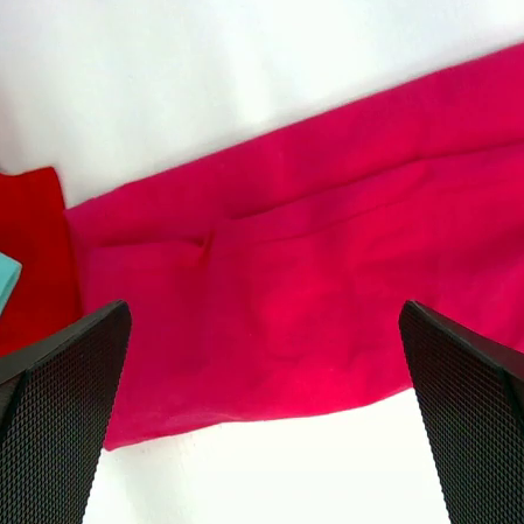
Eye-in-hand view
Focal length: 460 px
Operator: Sideways move to line up with the crimson cloth at [476, 189], please. [cm] Number only. Count left as positive.
Robot: -11.7
Operator: Please estimate how far the crimson cloth at [476, 189] lies ahead of the gripper tips along its pointing axis. [cm] Number only.
Robot: 11.0
